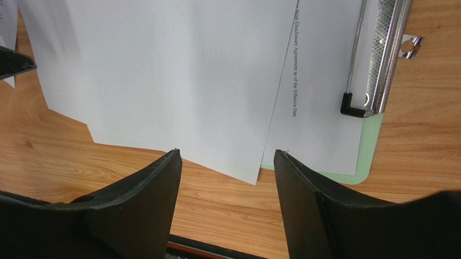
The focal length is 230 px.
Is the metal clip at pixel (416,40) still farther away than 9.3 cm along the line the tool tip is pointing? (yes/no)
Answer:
no
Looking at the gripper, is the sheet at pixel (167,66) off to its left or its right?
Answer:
left
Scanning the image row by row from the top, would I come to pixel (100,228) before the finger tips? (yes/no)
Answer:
no
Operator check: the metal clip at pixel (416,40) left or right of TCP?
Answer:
right
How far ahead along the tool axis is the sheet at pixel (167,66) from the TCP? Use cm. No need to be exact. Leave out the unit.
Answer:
10
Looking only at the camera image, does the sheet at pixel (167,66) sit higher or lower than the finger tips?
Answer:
higher
